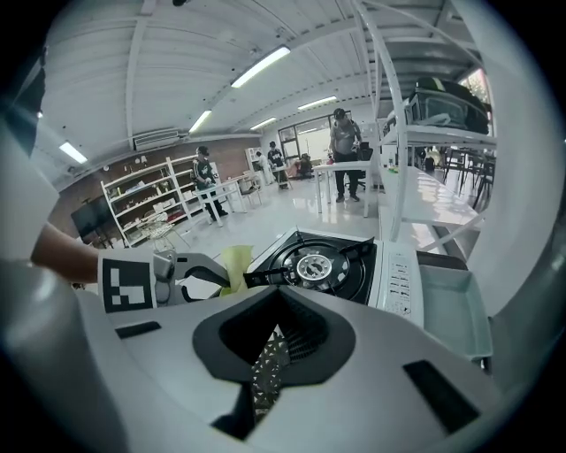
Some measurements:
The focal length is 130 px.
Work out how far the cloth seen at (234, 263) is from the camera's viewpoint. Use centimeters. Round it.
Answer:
Maybe 21 centimeters.
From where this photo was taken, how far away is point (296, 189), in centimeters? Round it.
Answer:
Around 395 centimeters.
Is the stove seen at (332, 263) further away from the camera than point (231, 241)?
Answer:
No.
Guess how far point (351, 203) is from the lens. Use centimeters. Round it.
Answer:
226 centimeters from the camera.
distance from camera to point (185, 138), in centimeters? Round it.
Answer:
Roughly 334 centimeters.
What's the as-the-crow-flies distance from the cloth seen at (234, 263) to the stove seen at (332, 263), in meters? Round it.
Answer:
Roughly 0.18 meters.
